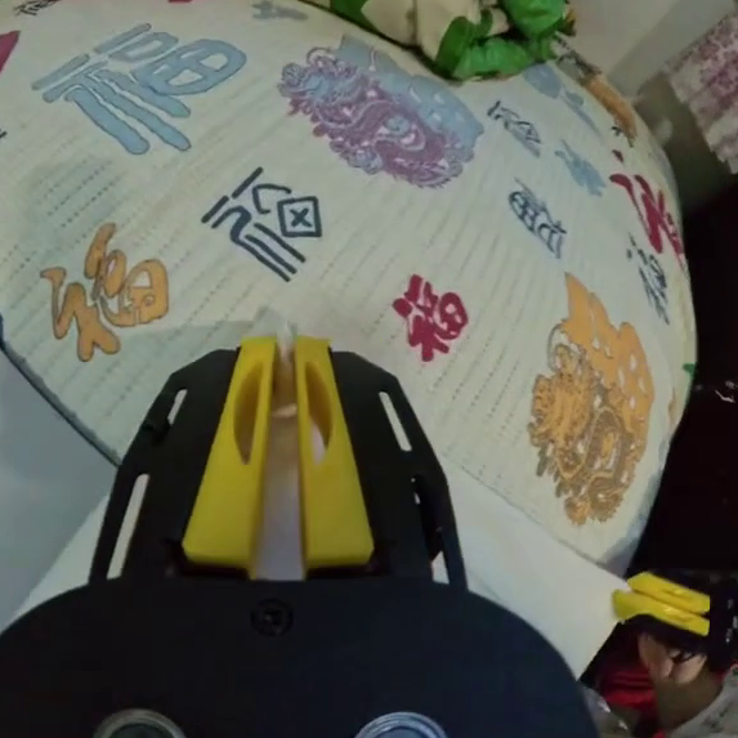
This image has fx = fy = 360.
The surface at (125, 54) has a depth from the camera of 0.206 metres.
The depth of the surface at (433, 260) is 0.275 metres.
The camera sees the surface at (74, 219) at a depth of 0.169 metres.
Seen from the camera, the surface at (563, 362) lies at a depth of 0.313 metres.
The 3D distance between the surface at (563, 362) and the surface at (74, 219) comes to 0.405 metres.
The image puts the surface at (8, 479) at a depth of 0.126 metres.
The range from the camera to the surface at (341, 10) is 0.324 metres.
